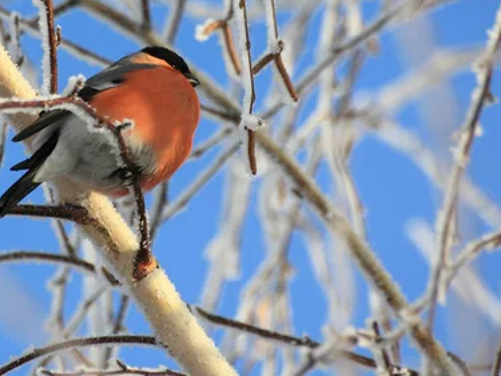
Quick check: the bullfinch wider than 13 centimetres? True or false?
False
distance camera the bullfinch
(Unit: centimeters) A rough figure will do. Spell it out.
Eighty-nine centimetres
